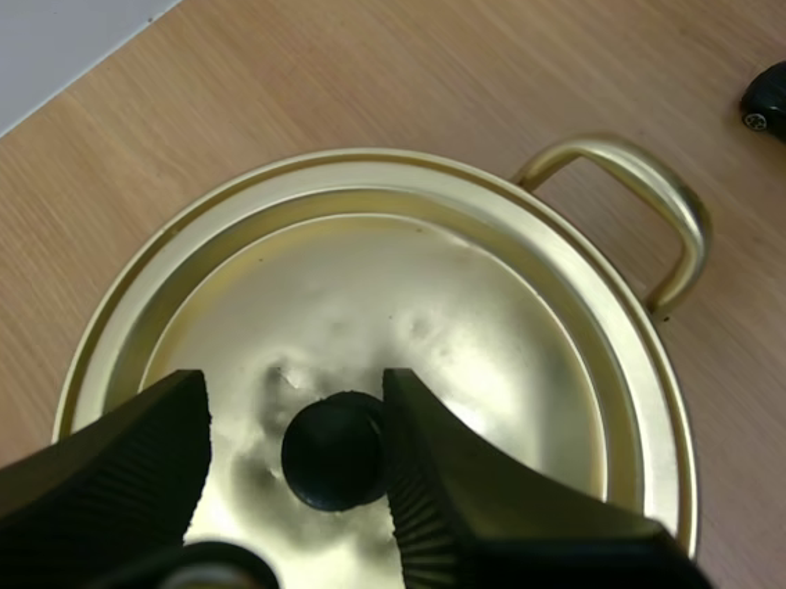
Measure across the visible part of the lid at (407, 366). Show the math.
Real size ≈ 17.1 cm
Opposite edges: (67, 384), (664, 353)
Size in the image = √((664 - 67)² + (384 - 353)²) = 598 px
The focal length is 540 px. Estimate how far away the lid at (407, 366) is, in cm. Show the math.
Depth = focal length × real size / size in the image = 540 × 17.1 / 598 = 15.4 cm
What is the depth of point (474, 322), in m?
0.154
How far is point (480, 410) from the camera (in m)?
0.147
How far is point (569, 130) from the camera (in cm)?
23.5
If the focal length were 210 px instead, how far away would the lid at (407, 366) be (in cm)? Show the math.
Depth = focal length × real size / size in the image = 210 × 17.1 / 598 = 6.0 cm
